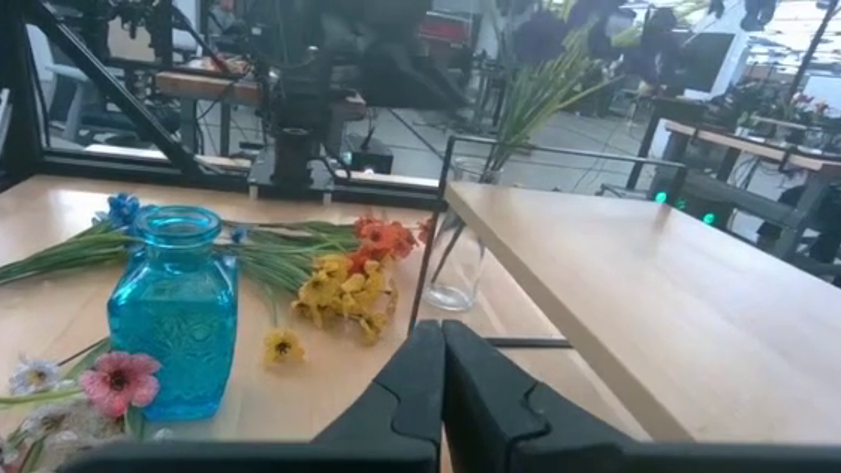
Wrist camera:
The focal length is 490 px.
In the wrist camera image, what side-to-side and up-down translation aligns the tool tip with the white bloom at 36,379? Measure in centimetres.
23.2 cm to the left and 11.5 cm down in the gripper frame.
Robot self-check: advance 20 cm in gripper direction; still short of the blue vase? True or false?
false
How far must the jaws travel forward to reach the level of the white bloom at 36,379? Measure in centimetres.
Something like 16.2 cm.
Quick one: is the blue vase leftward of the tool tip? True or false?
true
